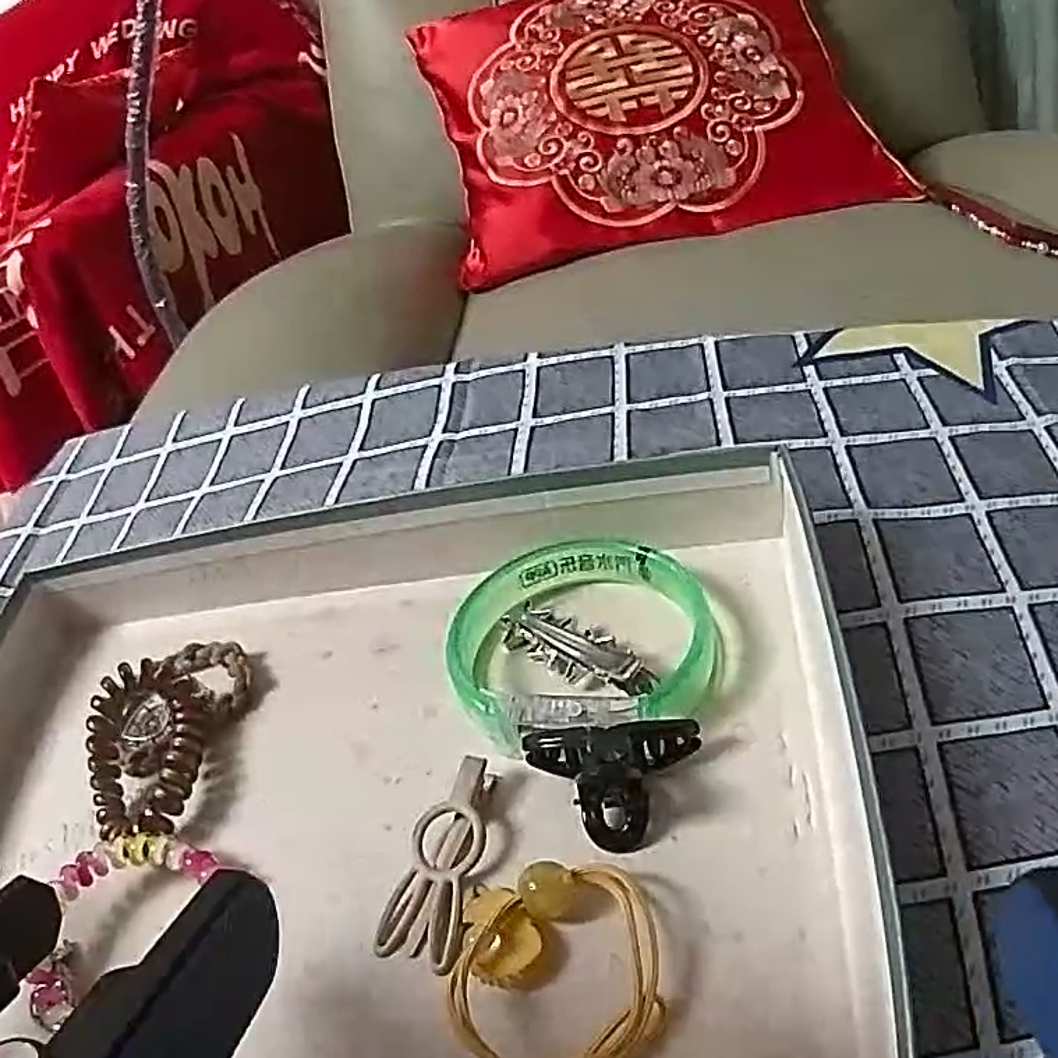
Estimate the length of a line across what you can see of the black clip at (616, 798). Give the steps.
Actual size ≈ 3.0 cm
Opposite edges: (610, 727), (621, 852)
Size in pixels = √((621 - 610)² + (852 - 727)²) = 125 px
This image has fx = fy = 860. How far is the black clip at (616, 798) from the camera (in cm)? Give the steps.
Depth = focal length · actual size / size in pixels = 860 · 3.0 / 125 = 20.6 cm
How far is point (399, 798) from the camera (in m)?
0.220
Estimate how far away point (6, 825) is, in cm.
23.3
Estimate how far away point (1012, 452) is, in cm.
28.3
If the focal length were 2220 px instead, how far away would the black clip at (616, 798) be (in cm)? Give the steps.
Depth = focal length · actual size / size in pixels = 2220 · 3.0 / 125 = 53.3 cm
